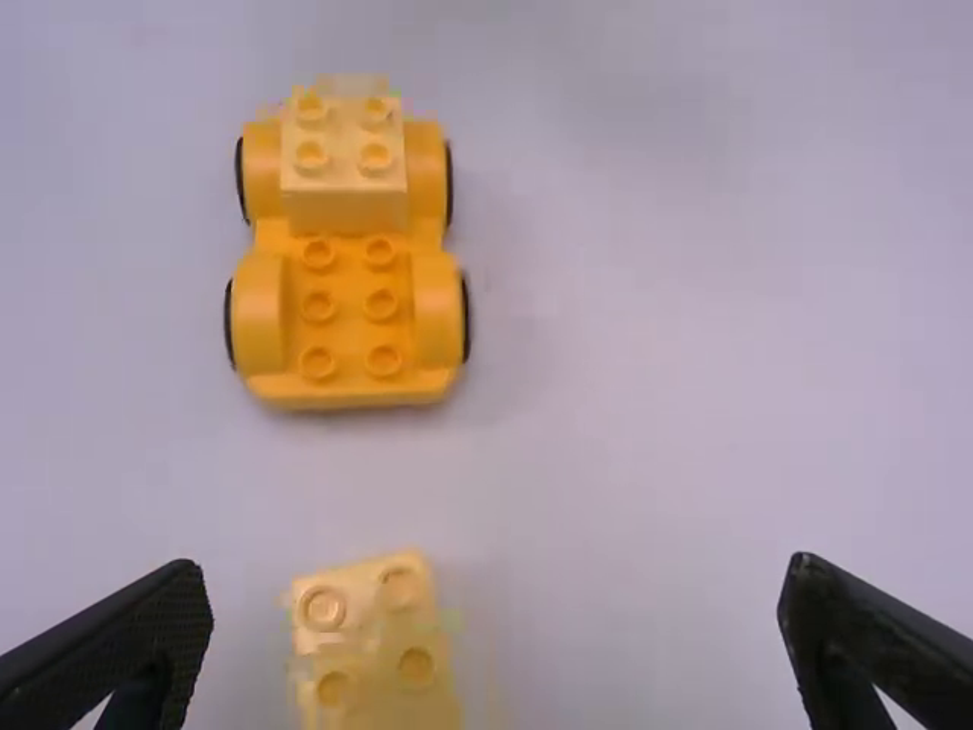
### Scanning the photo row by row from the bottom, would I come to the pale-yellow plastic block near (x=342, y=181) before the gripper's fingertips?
No.

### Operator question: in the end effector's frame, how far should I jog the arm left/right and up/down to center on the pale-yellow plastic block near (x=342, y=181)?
Left 3.8cm and up 5.1cm.

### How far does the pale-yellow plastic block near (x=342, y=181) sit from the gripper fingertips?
10.5cm.

